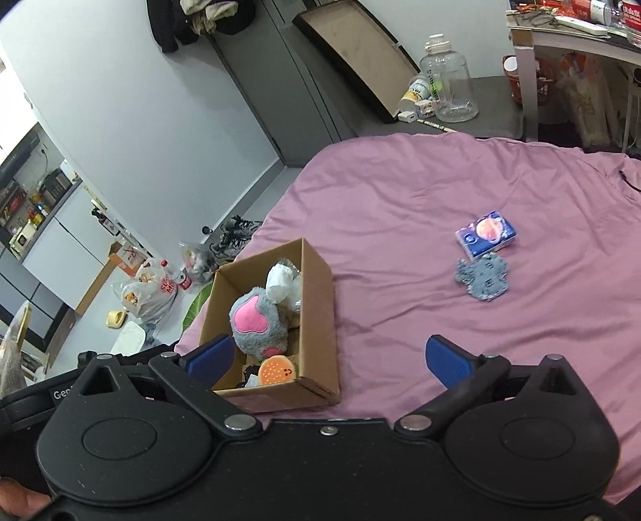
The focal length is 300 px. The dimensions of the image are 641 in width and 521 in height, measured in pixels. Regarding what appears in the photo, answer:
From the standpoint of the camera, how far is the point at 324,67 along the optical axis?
27.09 inches

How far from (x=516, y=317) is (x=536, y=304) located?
0.106 feet

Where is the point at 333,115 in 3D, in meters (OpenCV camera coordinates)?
(0.024, -0.710, 1.315)

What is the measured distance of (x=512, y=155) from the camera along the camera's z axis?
44.4 cm

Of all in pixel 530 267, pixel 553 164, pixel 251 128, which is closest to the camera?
pixel 530 267

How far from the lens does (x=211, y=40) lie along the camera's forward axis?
3.878 feet

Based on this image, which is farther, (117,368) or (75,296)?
(75,296)

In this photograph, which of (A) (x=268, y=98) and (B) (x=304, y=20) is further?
(A) (x=268, y=98)

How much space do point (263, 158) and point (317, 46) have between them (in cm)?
110.9

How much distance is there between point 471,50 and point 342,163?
2.193 ft

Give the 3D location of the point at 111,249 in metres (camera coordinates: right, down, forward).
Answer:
(-1.412, -0.088, 1.571)

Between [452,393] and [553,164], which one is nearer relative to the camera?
[452,393]

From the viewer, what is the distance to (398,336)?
34.8cm

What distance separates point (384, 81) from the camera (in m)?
0.77

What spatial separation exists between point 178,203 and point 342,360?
1.33 meters

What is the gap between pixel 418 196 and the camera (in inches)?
19.06

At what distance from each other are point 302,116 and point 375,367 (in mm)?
1413

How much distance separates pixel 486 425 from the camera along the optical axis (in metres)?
0.05

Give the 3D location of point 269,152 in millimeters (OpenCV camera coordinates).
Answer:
(-364, -682, 1728)

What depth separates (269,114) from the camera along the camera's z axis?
1522 mm

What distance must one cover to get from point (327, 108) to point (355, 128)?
2.136 feet

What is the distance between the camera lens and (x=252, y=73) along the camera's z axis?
1.30 meters

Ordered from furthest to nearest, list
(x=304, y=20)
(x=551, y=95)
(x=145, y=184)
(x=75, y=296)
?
(x=75, y=296) > (x=145, y=184) > (x=304, y=20) > (x=551, y=95)
